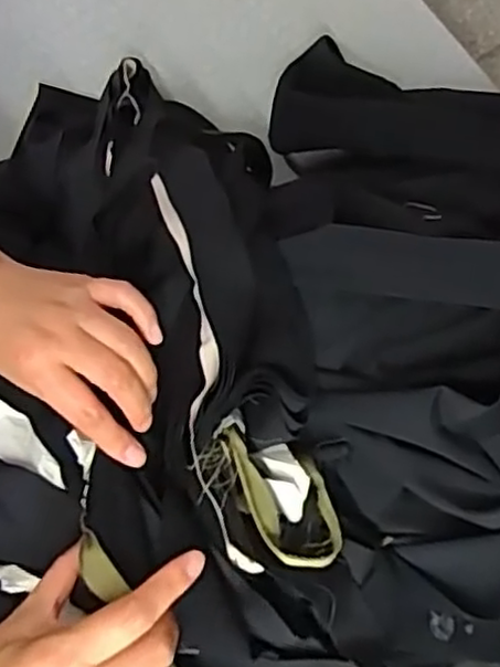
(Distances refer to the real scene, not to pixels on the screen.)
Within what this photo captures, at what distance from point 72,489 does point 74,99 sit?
0.35m

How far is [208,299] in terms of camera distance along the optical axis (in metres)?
0.46

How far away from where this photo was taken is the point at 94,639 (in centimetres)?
39.1

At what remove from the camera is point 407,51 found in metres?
0.69

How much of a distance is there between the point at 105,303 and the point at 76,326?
23 mm

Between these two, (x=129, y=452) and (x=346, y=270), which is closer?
(x=129, y=452)

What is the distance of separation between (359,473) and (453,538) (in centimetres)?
7.8

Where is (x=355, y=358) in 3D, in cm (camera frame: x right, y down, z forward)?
(6.8, 1.4, 48.5)

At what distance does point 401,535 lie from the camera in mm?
498

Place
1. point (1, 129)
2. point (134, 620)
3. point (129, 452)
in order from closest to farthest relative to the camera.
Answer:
point (134, 620)
point (129, 452)
point (1, 129)

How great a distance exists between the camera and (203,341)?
17.89 inches

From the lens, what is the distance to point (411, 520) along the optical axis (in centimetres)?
49.7

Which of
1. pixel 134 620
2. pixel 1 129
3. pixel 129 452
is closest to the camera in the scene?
pixel 134 620

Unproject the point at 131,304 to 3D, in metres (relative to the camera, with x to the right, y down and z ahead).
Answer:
(-0.069, -0.019, 0.430)

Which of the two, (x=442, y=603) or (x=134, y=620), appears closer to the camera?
(x=134, y=620)

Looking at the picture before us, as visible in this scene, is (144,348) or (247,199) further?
(247,199)

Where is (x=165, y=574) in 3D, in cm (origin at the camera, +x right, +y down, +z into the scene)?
(-4.5, 12.5, 41.3)

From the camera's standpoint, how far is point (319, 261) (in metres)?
0.48

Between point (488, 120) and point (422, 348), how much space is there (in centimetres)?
21.5

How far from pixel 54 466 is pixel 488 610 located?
28.6 cm

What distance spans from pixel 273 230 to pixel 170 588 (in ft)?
0.72

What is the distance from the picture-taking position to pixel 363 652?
0.47 m

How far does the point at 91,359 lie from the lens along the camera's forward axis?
1.355 ft
